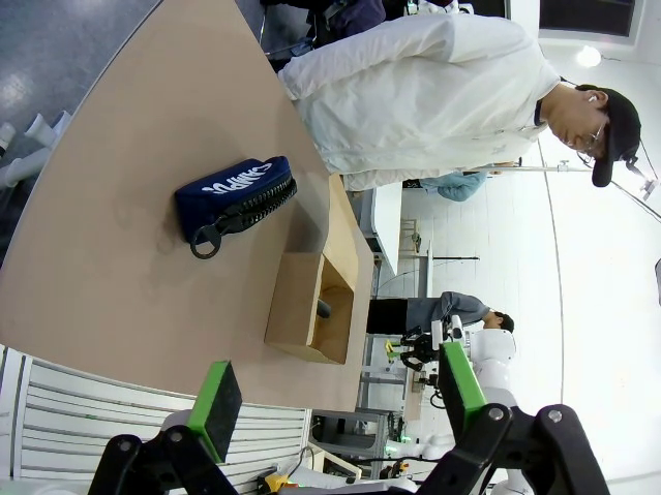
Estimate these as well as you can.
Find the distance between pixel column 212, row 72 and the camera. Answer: About 0.507m.
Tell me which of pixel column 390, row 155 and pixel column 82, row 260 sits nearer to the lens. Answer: Pixel column 82, row 260.
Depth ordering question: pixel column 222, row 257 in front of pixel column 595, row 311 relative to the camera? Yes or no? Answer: Yes.
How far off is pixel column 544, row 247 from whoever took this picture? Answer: About 4.221m.
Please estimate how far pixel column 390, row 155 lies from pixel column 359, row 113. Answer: About 0.141m.
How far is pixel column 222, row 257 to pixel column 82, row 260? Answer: About 0.251m.
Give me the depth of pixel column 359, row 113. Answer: About 0.823m.
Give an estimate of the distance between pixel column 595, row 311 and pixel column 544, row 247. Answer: About 1.053m.
